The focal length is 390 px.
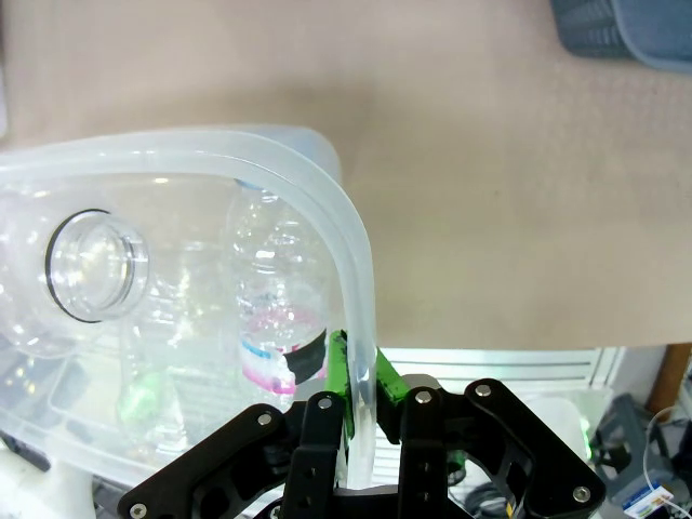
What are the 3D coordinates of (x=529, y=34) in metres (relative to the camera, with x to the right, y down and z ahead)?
(0.140, -0.179, 0.240)

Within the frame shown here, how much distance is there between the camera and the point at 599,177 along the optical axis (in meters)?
0.278

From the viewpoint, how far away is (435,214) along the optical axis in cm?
31.9

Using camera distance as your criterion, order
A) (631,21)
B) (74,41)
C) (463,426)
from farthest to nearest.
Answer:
(74,41)
(631,21)
(463,426)

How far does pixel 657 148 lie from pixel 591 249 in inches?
4.49

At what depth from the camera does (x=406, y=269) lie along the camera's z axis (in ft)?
1.135

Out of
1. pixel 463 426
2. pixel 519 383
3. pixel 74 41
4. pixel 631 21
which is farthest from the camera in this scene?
pixel 519 383

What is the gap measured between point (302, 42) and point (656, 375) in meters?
1.879

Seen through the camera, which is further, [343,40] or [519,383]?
[519,383]

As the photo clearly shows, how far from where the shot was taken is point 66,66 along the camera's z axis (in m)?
0.302

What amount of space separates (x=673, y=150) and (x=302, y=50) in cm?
33.4

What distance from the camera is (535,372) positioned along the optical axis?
21.30 inches

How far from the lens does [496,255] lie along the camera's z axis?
1.067 feet

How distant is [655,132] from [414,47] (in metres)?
0.222

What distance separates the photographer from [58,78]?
12.17 inches

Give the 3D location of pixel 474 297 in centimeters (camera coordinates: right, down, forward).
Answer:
(11.7, 2.8, 34.6)

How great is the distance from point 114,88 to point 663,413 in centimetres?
211.9

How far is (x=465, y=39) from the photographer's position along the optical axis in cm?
25.3

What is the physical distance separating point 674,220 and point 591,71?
0.163 meters

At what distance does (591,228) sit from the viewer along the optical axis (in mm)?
298

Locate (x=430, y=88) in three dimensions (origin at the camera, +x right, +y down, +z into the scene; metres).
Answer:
(0.064, -0.138, 0.275)

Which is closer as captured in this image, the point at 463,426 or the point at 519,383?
the point at 463,426

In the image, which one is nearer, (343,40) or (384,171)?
(343,40)
